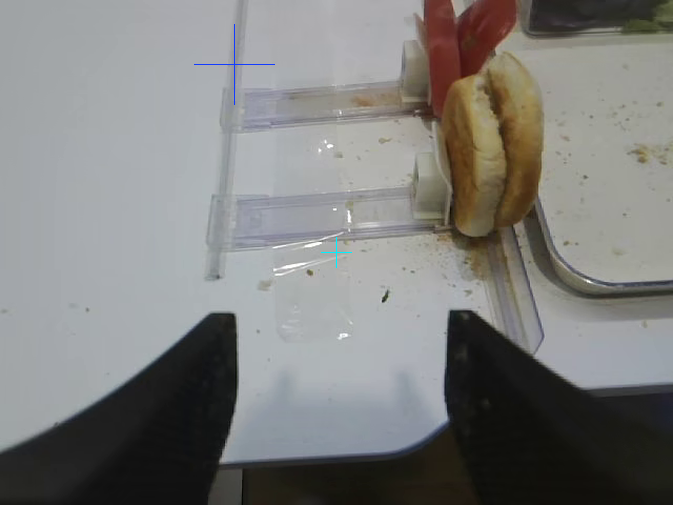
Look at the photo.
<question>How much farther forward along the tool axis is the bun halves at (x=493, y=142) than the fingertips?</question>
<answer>144 mm</answer>
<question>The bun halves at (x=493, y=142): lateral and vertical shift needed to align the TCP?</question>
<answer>76 mm to the right, 18 mm up</answer>
